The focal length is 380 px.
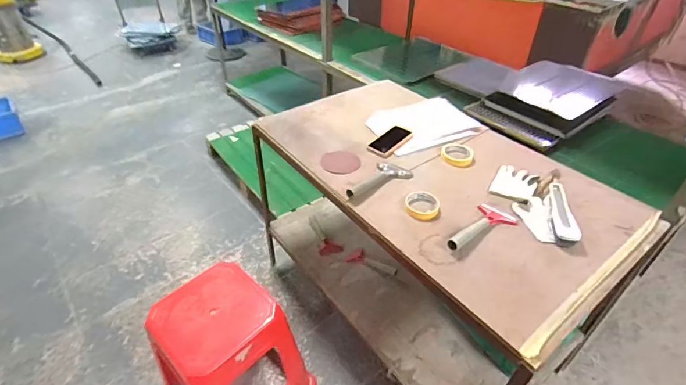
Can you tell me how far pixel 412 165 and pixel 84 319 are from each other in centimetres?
154.1

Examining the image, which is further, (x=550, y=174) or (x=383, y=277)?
(x=383, y=277)

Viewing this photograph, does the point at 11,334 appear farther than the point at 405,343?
Yes

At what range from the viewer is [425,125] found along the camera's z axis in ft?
4.409

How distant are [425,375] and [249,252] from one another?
106.6 centimetres

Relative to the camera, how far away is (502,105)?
152.1 cm

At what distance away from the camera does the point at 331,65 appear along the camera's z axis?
1960 mm

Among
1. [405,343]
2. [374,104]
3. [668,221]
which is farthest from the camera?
[374,104]

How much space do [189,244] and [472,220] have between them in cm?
153.4

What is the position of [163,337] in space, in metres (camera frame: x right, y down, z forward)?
(-0.495, 0.399, 1.054)

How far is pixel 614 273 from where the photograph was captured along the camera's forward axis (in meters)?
0.866

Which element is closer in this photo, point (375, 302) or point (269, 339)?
point (269, 339)

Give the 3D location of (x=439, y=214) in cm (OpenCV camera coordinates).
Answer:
(25.0, 5.7, 99.6)

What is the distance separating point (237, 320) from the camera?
107.6cm

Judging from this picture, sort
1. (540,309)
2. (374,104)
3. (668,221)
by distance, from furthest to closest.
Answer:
1. (374,104)
2. (668,221)
3. (540,309)

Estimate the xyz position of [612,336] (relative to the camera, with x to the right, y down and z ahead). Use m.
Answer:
(1.088, 0.582, 1.554)

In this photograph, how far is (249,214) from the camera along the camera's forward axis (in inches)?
85.37

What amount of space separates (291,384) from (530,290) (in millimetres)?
862

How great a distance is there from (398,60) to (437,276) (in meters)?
1.789

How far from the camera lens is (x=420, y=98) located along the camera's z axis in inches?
59.08

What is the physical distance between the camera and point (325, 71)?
2.075m

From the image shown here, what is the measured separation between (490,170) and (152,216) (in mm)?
1872

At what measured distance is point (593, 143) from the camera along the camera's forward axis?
1639 millimetres
